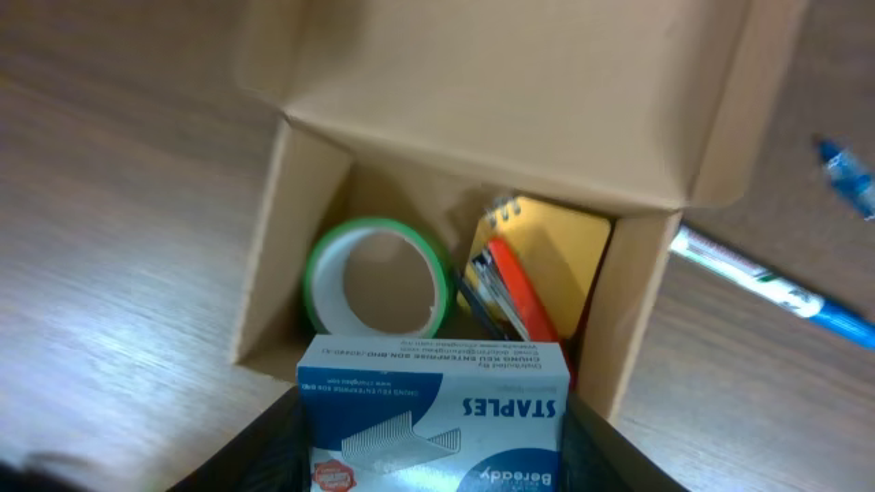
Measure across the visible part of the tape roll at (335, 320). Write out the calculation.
Physical span ≈ 8.8 cm
Opposite edges: (305, 276), (449, 279)
Apparent span = √((449 - 305)² + (279 - 276)²) = 144 px
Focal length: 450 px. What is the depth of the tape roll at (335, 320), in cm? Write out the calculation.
Distance from the camera = focal length · physical span / apparent span = 450 · 8.8 / 144 = 27.5 cm
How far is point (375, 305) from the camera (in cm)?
31.8
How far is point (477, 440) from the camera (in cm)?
8.2
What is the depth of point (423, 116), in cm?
20.7
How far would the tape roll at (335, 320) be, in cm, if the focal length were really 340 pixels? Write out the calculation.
Distance from the camera = focal length · physical span / apparent span = 340 · 8.8 / 144 = 20.8 cm
